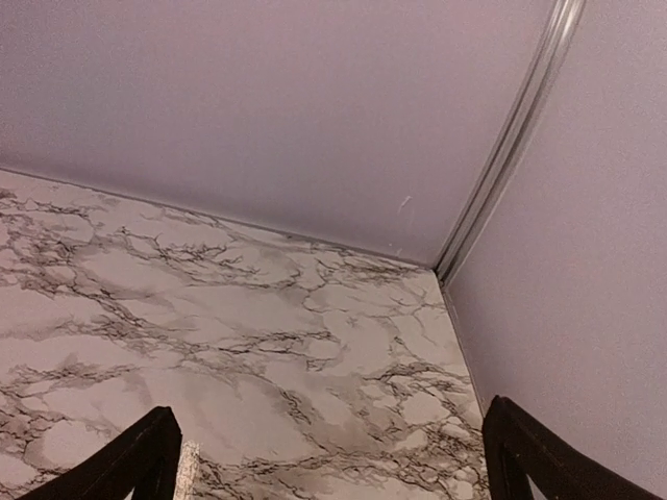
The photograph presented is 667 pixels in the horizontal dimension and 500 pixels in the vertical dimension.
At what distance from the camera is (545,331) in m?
0.34

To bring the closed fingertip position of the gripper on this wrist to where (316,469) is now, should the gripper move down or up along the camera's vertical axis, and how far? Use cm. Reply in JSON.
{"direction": "down", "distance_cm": 13.3}

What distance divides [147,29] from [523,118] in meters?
0.53

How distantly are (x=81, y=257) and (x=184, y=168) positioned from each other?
203mm

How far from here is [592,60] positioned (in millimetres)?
321

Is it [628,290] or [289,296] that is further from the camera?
[289,296]

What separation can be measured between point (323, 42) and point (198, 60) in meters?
0.17

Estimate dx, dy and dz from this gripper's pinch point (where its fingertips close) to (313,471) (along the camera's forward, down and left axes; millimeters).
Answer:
(164, 134, 13)

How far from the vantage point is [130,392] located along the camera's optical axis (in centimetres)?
26.4

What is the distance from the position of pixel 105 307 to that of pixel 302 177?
1.037 ft

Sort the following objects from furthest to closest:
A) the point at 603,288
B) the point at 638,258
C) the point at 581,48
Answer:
1. the point at 581,48
2. the point at 603,288
3. the point at 638,258

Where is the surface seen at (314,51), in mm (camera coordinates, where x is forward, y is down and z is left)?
(413, -250, 14)

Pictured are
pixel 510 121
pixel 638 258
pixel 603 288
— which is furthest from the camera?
pixel 510 121

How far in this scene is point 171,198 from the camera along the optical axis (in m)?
0.52

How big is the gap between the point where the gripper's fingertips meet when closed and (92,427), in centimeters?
25.0

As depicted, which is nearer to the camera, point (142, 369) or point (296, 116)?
point (142, 369)

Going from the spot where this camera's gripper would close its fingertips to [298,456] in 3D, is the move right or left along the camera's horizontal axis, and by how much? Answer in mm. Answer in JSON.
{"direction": "left", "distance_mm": 25}

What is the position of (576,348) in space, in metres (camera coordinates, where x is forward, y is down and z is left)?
(0.293, 0.102, -0.254)

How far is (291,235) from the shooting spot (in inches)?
20.89

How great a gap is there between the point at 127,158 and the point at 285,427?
441 millimetres

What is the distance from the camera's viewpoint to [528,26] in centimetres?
38.2

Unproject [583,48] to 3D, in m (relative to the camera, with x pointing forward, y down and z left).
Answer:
(0.338, -0.262, -0.339)

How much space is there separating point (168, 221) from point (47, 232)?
175mm

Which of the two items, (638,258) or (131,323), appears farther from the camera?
(131,323)

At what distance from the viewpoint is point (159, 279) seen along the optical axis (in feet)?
1.25

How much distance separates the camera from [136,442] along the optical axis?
2.76 inches

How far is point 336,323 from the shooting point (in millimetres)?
410
